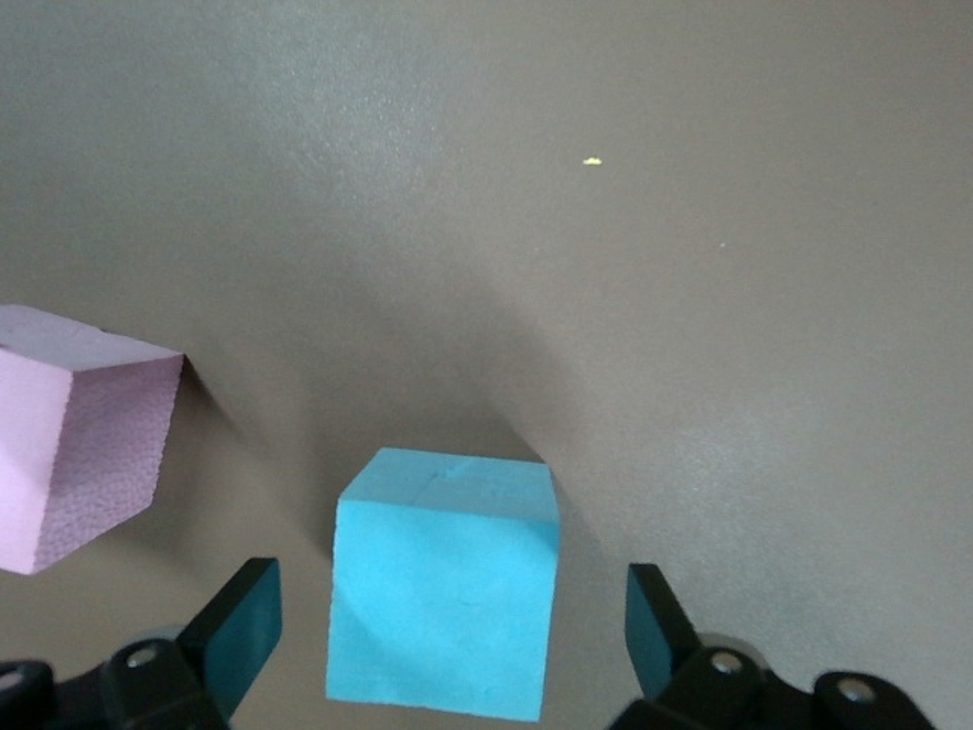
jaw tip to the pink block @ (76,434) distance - 116 mm
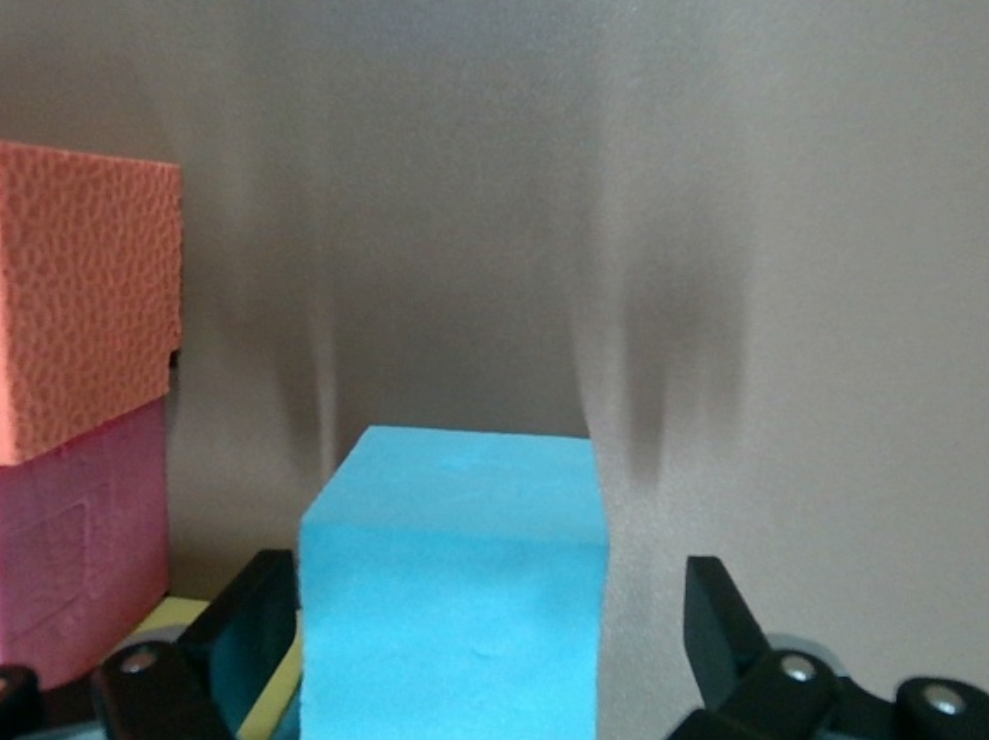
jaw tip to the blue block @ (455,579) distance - 43 mm
